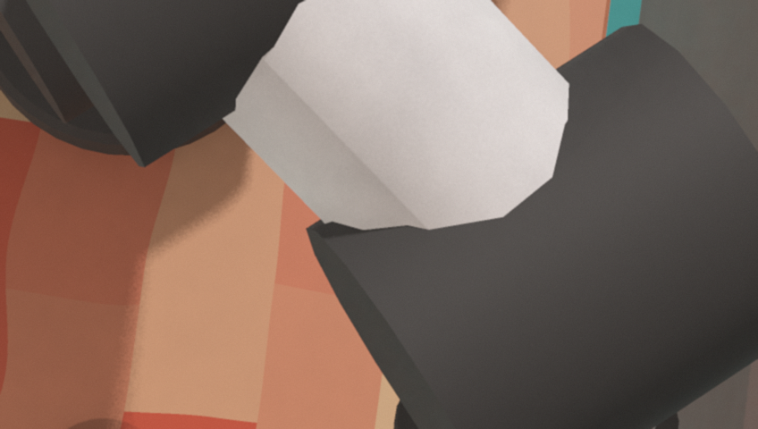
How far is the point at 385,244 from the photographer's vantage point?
2.604ft

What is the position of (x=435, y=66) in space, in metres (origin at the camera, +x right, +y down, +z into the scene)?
(0.016, -0.043, 0.784)

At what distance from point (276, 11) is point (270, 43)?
0.035 feet

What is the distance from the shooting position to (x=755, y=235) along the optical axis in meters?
0.794

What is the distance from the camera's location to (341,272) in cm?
81.7

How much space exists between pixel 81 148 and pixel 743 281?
19.52 inches

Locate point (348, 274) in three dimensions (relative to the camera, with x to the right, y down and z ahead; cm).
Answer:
(-0.9, 1.8, 80.3)

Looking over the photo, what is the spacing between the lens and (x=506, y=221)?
0.789m

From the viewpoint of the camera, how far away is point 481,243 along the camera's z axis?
787mm

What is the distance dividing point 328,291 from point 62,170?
0.435 ft

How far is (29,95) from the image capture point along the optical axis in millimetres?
1198

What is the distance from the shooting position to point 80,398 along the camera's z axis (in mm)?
1214

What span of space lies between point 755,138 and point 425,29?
0.674 meters

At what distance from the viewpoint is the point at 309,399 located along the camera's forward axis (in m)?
1.218

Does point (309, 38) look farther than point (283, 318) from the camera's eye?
No

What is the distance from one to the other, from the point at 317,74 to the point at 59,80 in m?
0.324

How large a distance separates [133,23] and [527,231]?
129mm

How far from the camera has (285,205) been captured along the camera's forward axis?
4.039 ft

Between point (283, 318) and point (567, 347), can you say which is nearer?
point (567, 347)

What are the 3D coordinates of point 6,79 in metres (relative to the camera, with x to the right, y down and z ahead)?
(-0.164, -0.059, 1.199)

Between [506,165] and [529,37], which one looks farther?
[529,37]
